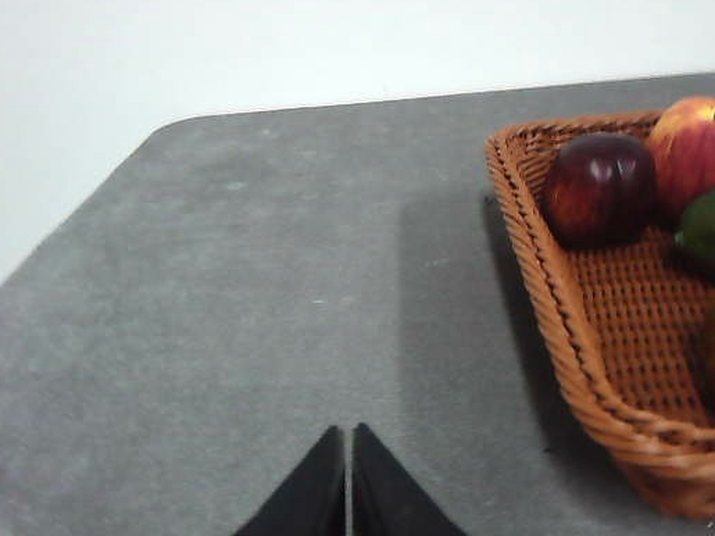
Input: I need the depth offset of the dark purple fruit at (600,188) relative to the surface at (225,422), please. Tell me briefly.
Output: Roughly 5.1 cm farther from the camera.
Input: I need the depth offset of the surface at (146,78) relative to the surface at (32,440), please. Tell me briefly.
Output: Roughly 41.2 cm farther from the camera.
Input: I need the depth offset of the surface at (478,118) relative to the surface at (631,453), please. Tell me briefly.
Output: Roughly 44.6 cm farther from the camera.
